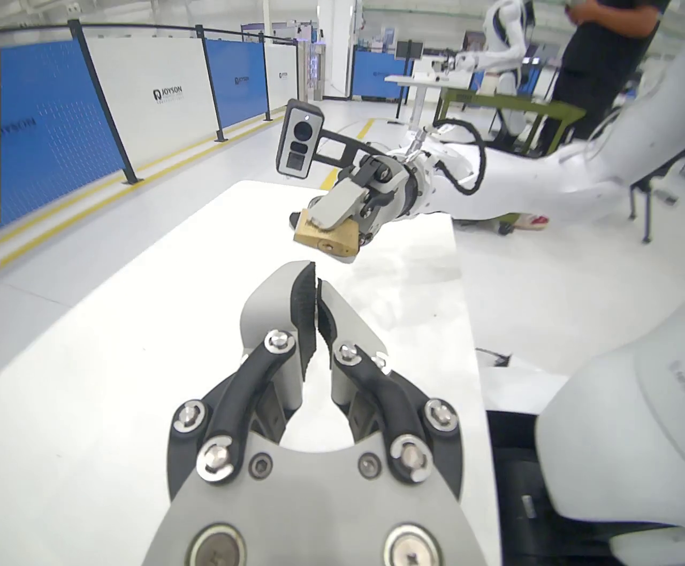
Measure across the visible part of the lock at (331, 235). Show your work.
Actual size: about 4.5 cm
Edge pixels: (296, 226), (359, 242)
Size in pixels = sqrt((359 - 296)^2 + (242 - 226)^2) = 65 px
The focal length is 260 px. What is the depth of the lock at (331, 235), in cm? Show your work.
Distance from the camera = focal length * actual size / size in pixels = 260 * 4.5 / 65 = 18.0 cm
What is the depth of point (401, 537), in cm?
4.6
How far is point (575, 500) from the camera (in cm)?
24.9
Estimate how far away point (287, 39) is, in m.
3.772
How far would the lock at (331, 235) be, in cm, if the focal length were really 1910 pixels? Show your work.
Distance from the camera = focal length * actual size / size in pixels = 1910 * 4.5 / 65 = 132.2 cm
